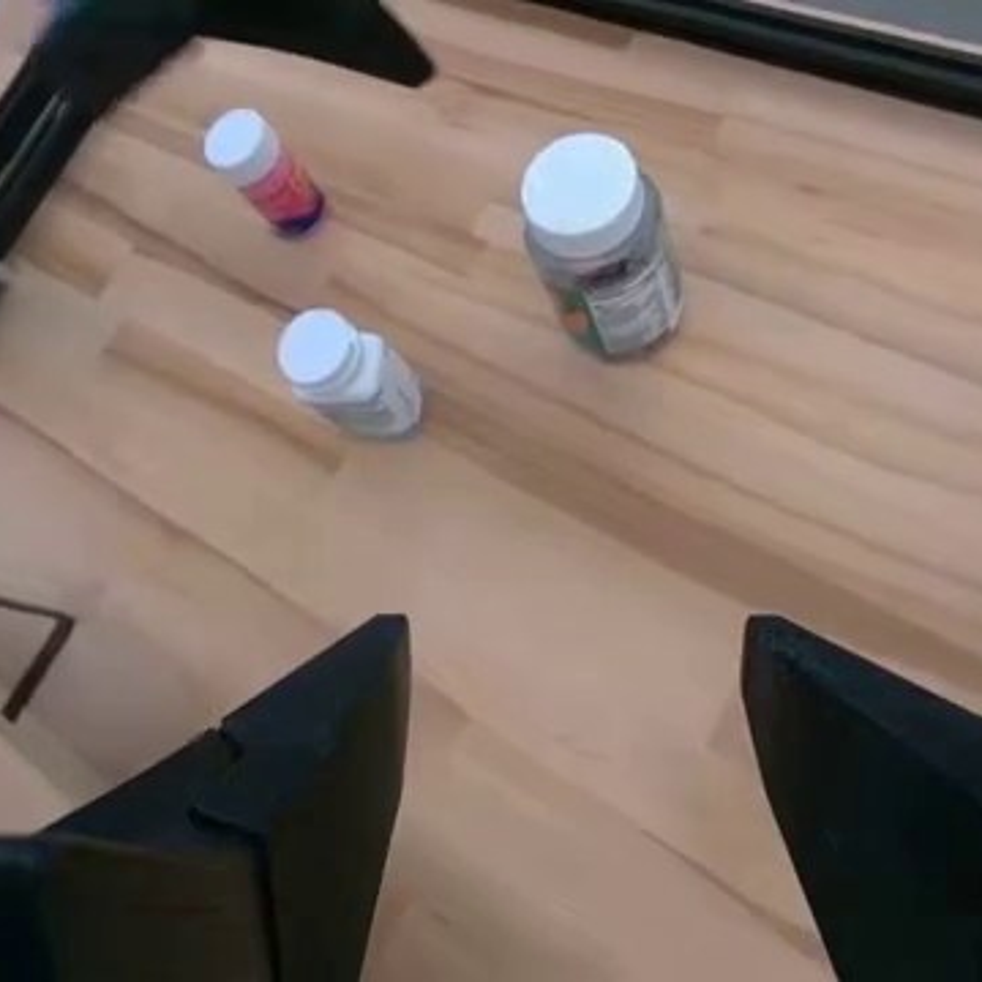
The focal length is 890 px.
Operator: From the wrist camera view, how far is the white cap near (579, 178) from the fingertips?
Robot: Roughly 30.1 centimetres.
